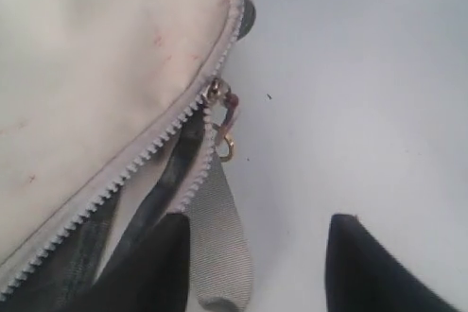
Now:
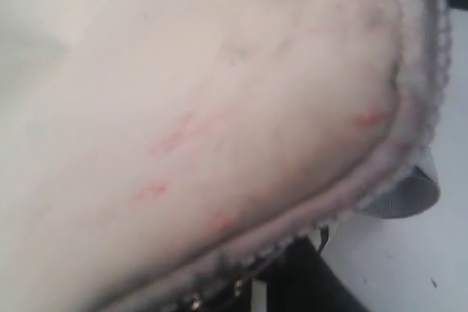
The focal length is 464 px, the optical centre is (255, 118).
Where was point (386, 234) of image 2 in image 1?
[230, 66]
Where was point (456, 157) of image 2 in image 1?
out of view
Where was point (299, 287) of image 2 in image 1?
on the gripper
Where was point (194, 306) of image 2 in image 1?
on the gripper
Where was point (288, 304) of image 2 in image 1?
on the gripper
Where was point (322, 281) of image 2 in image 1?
on the gripper
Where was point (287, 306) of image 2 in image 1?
on the gripper
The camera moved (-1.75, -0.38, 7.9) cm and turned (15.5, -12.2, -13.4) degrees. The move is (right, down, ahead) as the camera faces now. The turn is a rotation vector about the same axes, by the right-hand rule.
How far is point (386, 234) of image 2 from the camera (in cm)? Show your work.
Same point in image 1: (230, 66)
Lens distortion: small
Without the rotation = (230, 66) rotated by (-15.5, 12.2, 13.4) degrees = (327, 199)
Disparity in x = 327 − 386 = -59 px
Pixels from centre = 327 − 255 = 72 px
Depth = (focal length × move right − pixels from centre × move ahead) ÷ disparity = (464 × (-1.75) − 72 × 7.9) ÷ (-59) = (-812 − 568.8) ÷ (-59) = -1380.8 ÷ (-59) = 23.4 cm
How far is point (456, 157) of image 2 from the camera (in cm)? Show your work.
Same point in image 1: out of view, so can't triangulate
Depth ≈ 28.5 cm
